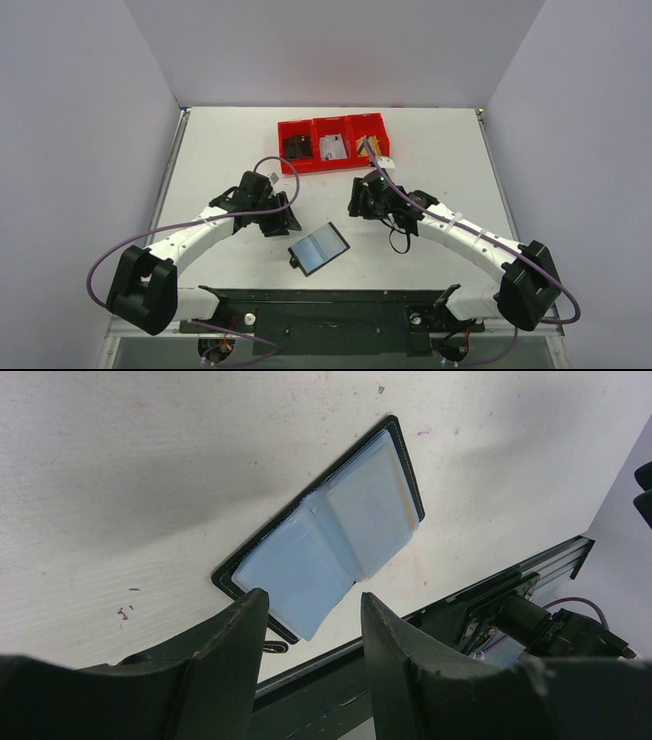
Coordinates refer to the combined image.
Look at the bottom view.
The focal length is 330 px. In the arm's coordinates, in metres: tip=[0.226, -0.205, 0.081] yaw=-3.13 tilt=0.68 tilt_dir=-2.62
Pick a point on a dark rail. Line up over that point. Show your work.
Dark rail: at (492, 582)
Spot straight below the gripper: (245, 532)
Gap right in the image ~ 0.356 m
Gap up in the image ~ -0.191 m
Image right, in the arm's axes = (cos(yaw), sin(yaw)) = (cos(-3.13), sin(-3.13)) = (-1.000, -0.012)
Image up, in the arm's axes = (-sin(yaw), cos(yaw)) = (0.012, -1.000)
Move = gap right * image right + gap up * image up = 0.356 * (-1.000, -0.012) + (-0.191) * (0.012, -1.000) = (-0.358, 0.187) m
Target = tip + move = (0.226, -0.205) + (-0.358, 0.187) = (-0.132, -0.018) m
Length of the move = sqrt((-0.358)**2 + 0.187**2) = 0.404 m
Lined up before moving (within 0.02 m)? 0.404 >= 0.02, so no
